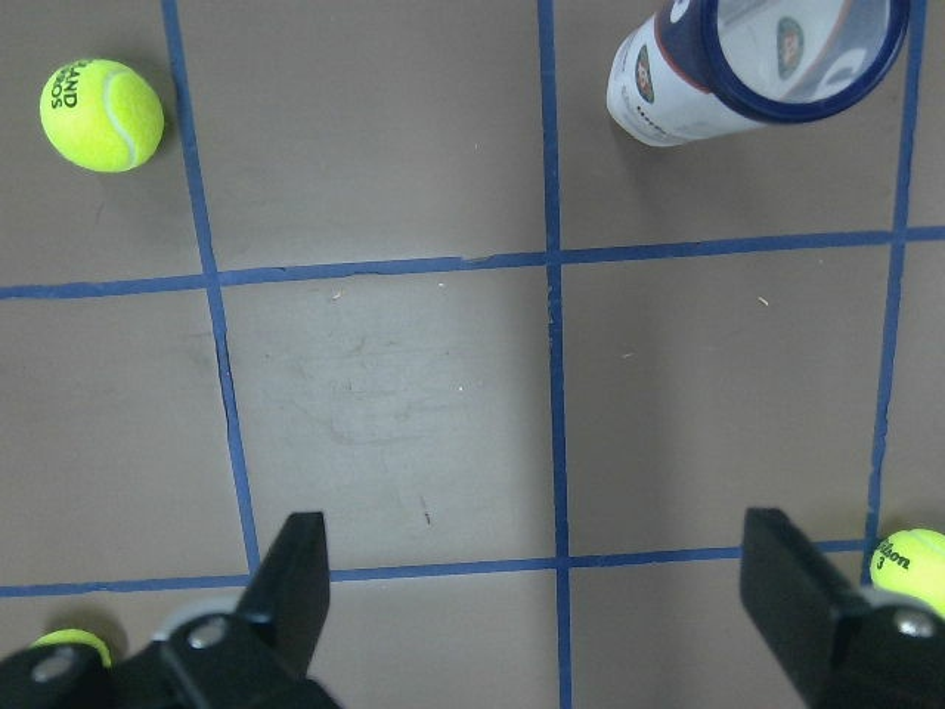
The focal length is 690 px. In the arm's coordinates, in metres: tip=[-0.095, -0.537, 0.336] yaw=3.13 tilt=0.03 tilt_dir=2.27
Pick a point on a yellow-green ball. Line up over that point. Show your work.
Yellow-green ball: at (99, 111)
Spot straight below the gripper: (502, 298)
Offset right in the image ≈ -0.234 m
Offset up in the image ≈ 0.123 m
Image right, in the arm's axes = (cos(yaw), sin(yaw)) = (cos(3.13), sin(3.13)) = (-1.000, 0.012)
Image up, in the arm's axes = (-sin(yaw), cos(yaw)) = (-0.012, -1.000)
Move = offset right * image right + offset up * image up = -0.234 * (-1.000, 0.012) + 0.123 * (-0.012, -1.000) = (0.233, -0.126) m
Goal = tip + move = (-0.095, -0.537) + (0.233, -0.126) = (0.138, -0.663) m
Length of the move = sqrt(0.233^2 + (-0.126)^2) = 0.265 m
Already lined up (within 0.02 m)? 0.265 >= 0.02, so no
